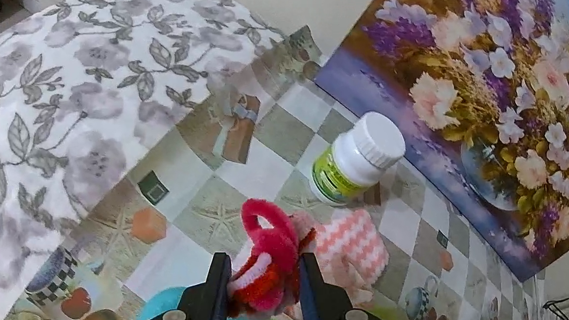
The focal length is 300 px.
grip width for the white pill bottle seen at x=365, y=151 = 5.6 centimetres
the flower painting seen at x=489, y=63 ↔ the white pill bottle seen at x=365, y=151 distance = 25.2 centimetres
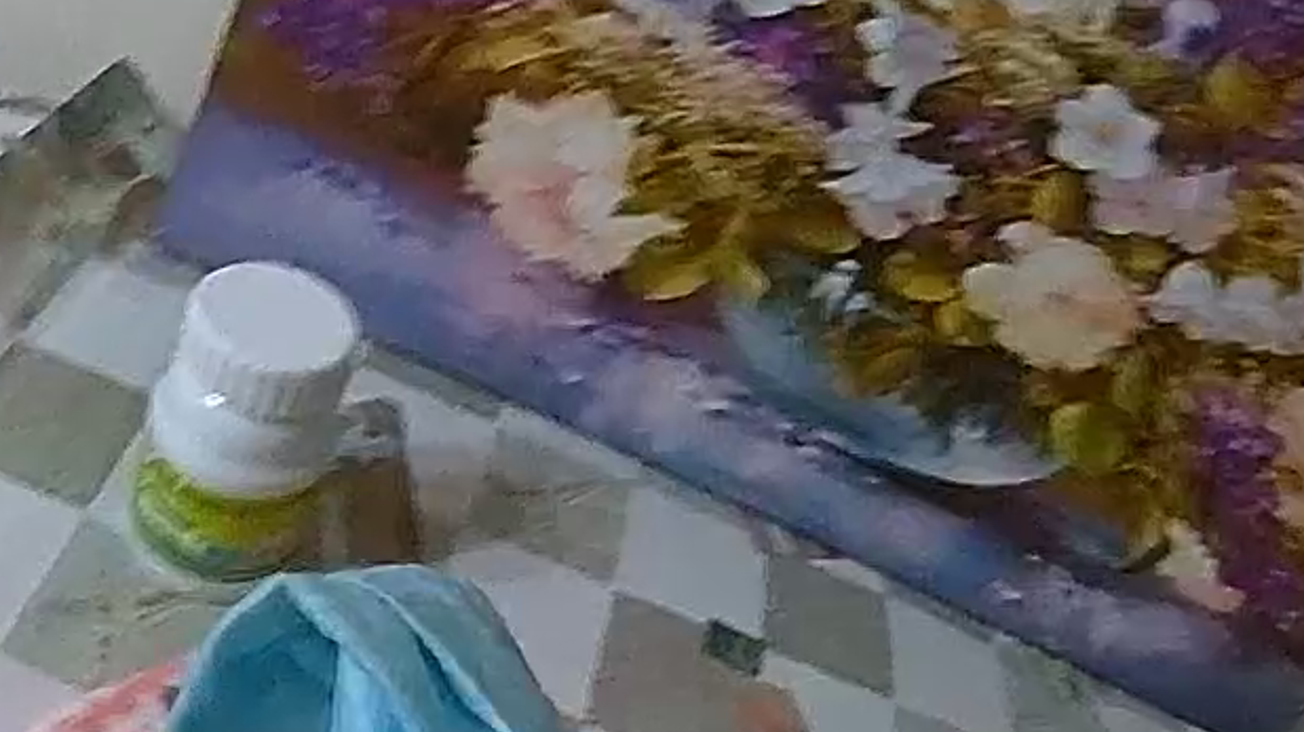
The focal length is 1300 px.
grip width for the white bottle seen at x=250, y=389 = 5.7 centimetres
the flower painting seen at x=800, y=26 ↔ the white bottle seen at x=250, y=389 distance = 26.0 centimetres
